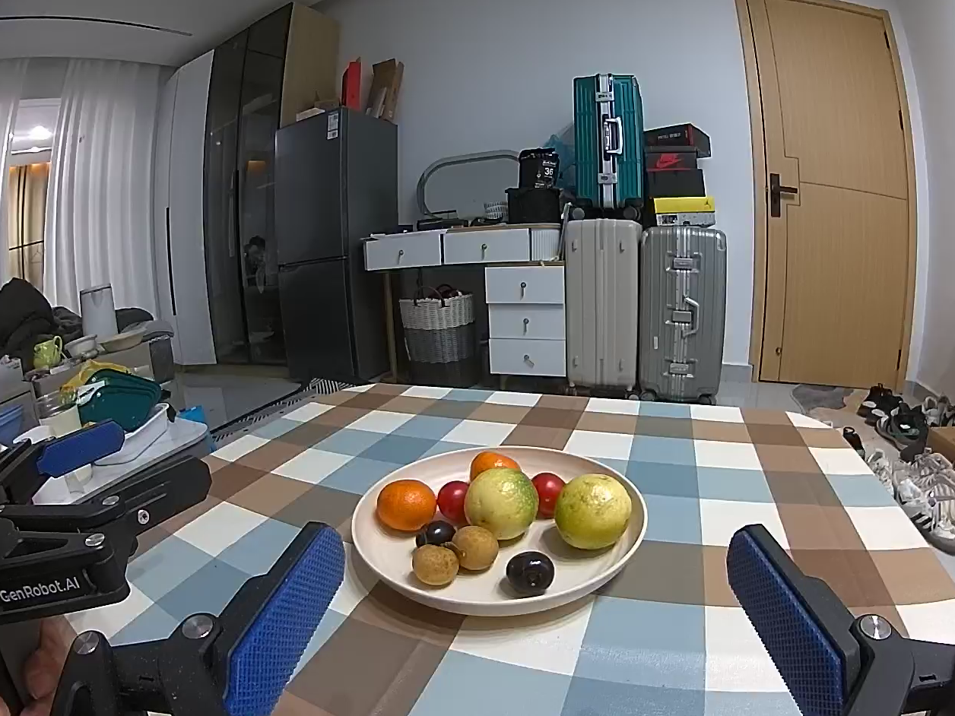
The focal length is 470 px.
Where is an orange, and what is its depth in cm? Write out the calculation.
Position in the image: (406, 505)
Edge pixels: (406, 479), (406, 531)
Apparent size = 531 - 479 = 52 px
True size ≈ 3.6 cm
Depth = focal length × true size / apparent size = 470 × 3.6 / 52 = 32.5 cm
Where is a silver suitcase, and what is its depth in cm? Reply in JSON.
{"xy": [680, 258], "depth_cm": 169.2}
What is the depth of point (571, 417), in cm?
54.9
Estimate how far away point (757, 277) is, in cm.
209.0
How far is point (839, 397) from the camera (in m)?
1.942
